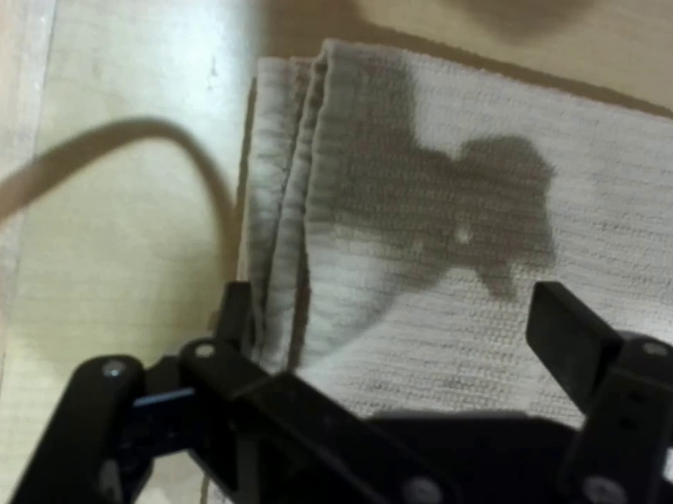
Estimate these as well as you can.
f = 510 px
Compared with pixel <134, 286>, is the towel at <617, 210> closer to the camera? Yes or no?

No

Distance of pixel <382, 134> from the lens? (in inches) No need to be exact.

7 in

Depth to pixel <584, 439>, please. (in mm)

83 mm

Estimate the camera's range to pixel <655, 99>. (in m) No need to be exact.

0.24 m

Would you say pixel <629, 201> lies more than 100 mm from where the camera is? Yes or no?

Yes

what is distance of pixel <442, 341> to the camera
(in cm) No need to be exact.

19 cm

